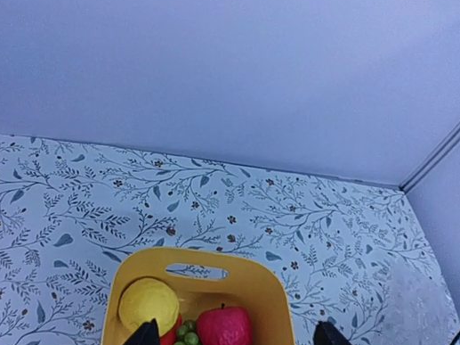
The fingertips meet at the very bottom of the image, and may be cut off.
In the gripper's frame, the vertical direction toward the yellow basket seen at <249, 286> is down.
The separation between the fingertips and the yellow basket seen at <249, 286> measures 31.2 cm.
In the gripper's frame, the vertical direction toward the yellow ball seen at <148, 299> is down.
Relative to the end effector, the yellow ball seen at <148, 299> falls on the left.
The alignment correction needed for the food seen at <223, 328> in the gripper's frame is 1.6 cm to the left and 22.2 cm down.
